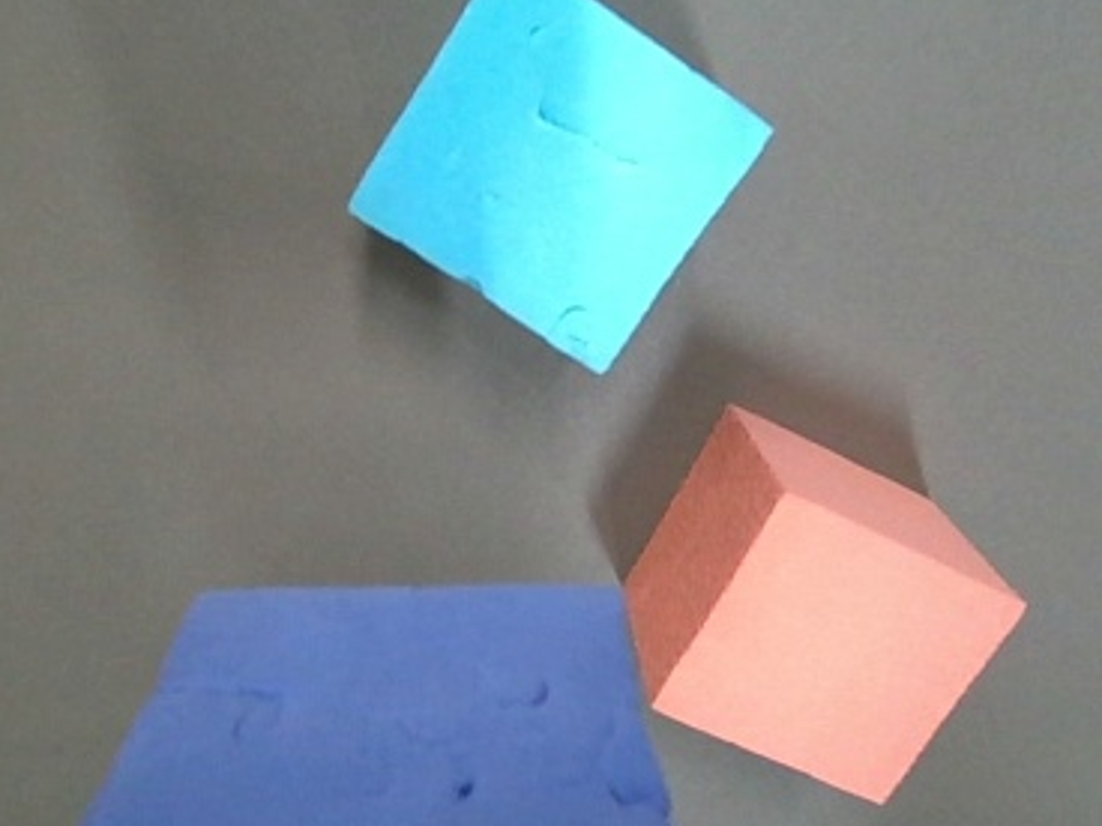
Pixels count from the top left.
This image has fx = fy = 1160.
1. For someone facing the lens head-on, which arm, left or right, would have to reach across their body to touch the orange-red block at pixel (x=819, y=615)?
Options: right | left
right
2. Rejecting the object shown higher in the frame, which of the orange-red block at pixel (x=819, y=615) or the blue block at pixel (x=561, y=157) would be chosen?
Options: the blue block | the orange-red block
the orange-red block
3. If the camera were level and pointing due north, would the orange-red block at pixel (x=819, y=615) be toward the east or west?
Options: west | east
east
